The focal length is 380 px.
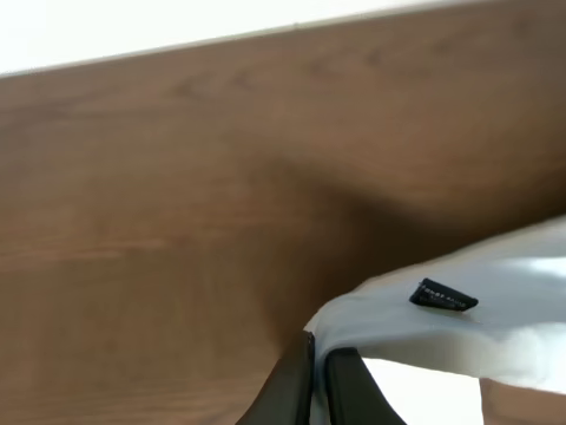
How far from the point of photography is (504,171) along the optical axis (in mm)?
452

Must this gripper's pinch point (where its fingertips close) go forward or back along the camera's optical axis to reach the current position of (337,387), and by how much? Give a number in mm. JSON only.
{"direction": "back", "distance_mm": 31}

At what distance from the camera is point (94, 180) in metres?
0.524

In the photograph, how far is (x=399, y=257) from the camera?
419 mm

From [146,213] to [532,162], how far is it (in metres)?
0.485

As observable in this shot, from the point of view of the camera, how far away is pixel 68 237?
1.594 ft

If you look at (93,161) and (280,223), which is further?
(93,161)

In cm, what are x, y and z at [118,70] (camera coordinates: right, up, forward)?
(-25.8, 22.4, 62.3)

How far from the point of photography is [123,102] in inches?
23.12

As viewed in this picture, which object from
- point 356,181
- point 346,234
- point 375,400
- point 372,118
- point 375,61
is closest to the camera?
point 375,400

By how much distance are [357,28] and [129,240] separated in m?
0.466

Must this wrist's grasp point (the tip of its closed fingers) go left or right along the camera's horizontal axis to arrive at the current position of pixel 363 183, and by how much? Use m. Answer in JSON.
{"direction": "right", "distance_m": 0.094}

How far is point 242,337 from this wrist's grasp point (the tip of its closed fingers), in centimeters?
32.5

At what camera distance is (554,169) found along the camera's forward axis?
1.457 ft

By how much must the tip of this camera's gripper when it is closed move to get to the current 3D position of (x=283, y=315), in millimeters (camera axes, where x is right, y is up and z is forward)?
(-5, -75, 311)

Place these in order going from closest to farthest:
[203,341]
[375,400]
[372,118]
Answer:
[375,400], [203,341], [372,118]

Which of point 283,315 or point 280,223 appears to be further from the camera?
point 280,223

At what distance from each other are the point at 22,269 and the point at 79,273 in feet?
0.236

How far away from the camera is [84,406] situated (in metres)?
0.390

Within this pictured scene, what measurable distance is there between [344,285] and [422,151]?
20.5 cm

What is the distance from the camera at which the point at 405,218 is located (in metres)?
0.440

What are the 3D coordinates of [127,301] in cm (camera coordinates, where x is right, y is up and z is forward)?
(-17.0, -9.9, 43.6)

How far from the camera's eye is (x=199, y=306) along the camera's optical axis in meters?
0.423

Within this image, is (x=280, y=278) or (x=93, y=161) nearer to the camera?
(x=280, y=278)

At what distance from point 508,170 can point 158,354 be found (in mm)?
456

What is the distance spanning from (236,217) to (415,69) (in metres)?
0.342

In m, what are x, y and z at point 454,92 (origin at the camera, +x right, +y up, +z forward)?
(0.242, 0.169, 0.520)
